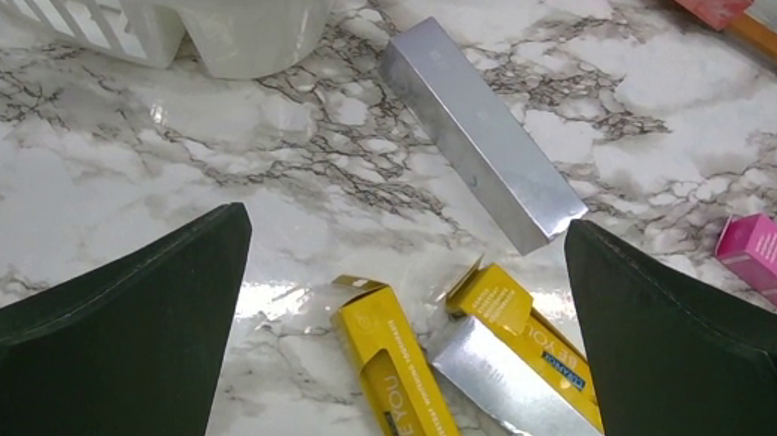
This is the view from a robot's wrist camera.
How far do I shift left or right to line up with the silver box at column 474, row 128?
38 mm right to line up with the silver box at column 474, row 128.
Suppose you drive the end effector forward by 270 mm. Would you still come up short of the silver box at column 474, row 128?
nope
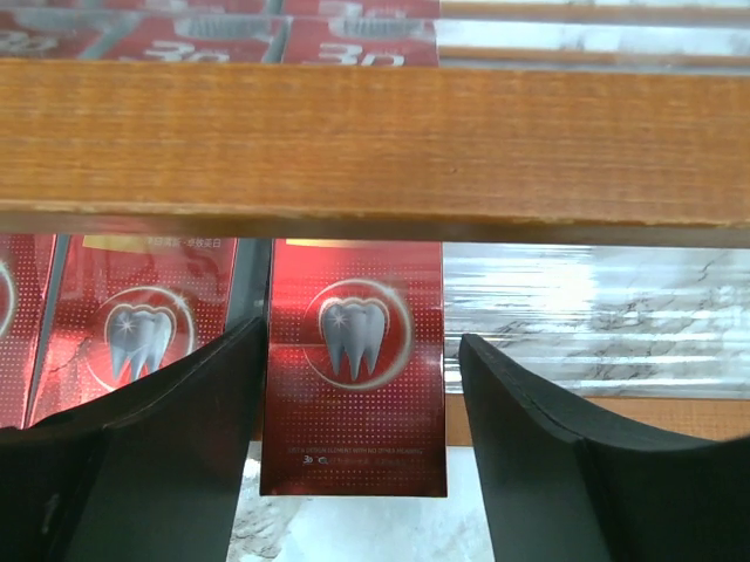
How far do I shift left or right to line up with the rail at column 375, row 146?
6 mm right to line up with the rail at column 375, row 146.
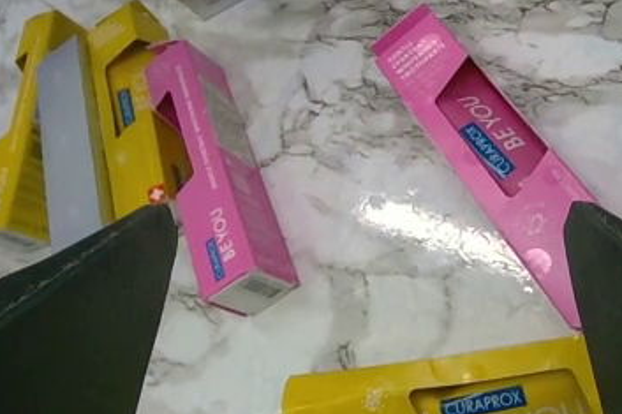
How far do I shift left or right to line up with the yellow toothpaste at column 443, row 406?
24 mm right to line up with the yellow toothpaste at column 443, row 406.
